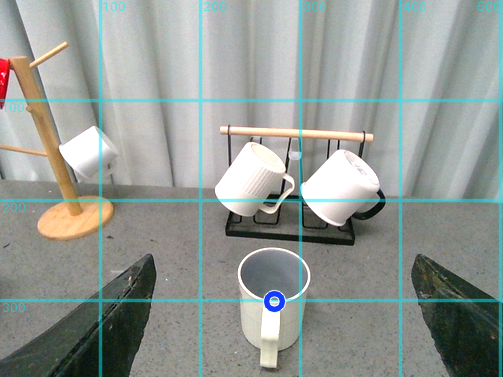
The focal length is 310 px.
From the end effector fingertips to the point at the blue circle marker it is 24 centimetres.
